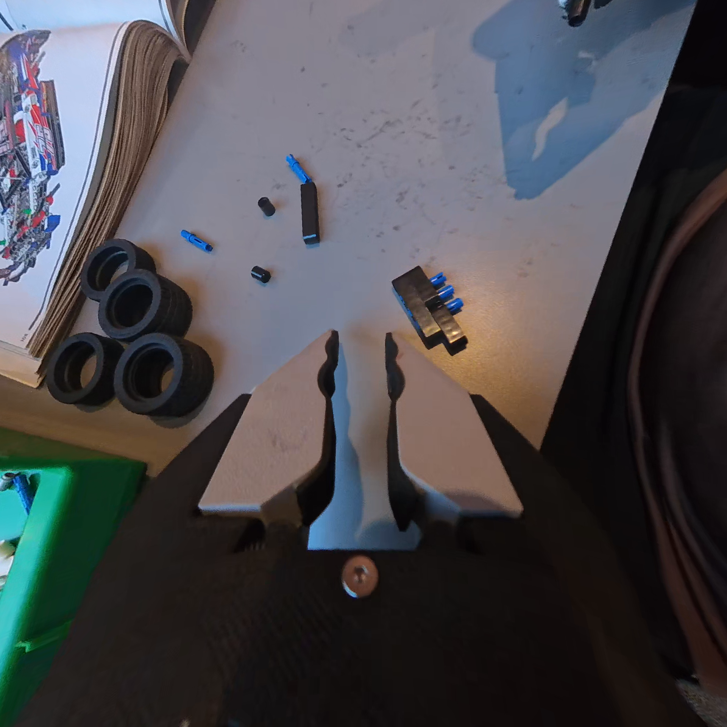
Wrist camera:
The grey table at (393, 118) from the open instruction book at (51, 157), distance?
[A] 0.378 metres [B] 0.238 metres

B

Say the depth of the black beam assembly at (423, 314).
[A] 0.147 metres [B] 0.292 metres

A

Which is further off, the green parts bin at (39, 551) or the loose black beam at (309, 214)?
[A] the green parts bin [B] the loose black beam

B

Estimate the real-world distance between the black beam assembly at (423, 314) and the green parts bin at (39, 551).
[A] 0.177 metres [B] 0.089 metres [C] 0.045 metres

A

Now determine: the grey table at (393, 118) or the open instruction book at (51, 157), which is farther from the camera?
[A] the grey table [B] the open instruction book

B

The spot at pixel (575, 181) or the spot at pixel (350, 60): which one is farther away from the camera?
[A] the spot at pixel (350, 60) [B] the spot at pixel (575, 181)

A

